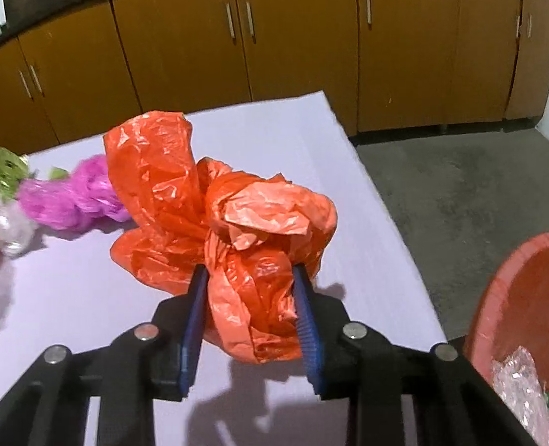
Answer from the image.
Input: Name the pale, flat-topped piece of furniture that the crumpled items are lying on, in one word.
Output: Table
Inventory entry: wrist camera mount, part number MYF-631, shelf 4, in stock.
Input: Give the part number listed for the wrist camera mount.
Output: The part number of the wrist camera mount is MYF-631.
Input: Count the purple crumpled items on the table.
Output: One
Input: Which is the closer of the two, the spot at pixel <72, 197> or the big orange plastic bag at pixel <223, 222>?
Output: the big orange plastic bag
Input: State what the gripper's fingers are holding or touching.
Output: A crumpled orange-red wrapper
